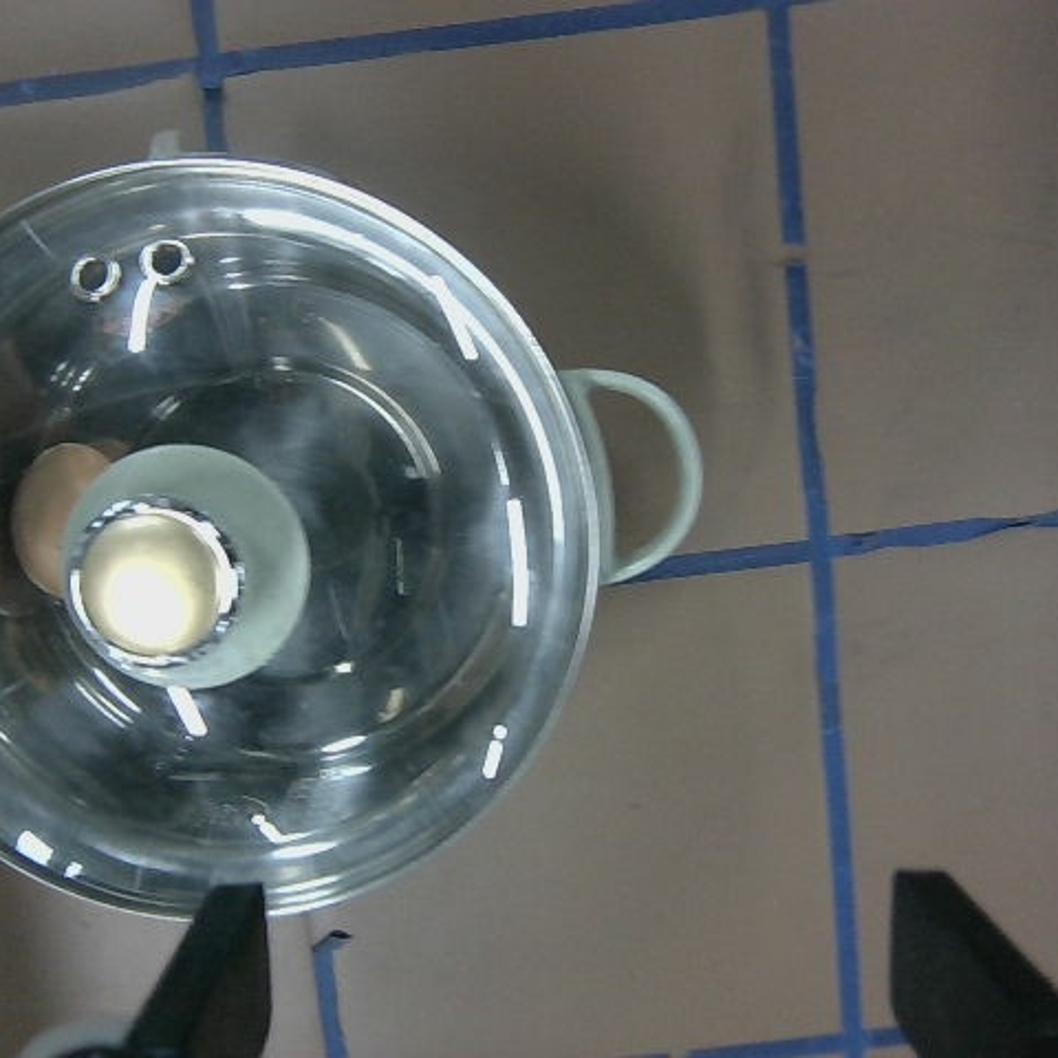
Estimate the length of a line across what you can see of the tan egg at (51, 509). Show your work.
Real size ~ 5.2 cm
Endpoints: (28, 574), (75, 443)
Size in pixels = sqrt((75 - 28)**2 + (574 - 443)**2) = 139 px
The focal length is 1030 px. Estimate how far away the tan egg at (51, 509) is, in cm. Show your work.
Distance from the camera = focal length * real size / size in pixels = 1030 * 5.2 / 139 = 38.5 cm
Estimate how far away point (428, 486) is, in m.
0.411
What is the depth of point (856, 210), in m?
0.443
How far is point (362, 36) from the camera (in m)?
0.434
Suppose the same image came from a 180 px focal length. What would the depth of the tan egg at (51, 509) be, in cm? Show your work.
Distance from the camera = focal length * real size / size in pixels = 180 * 5.2 / 139 = 6.7 cm
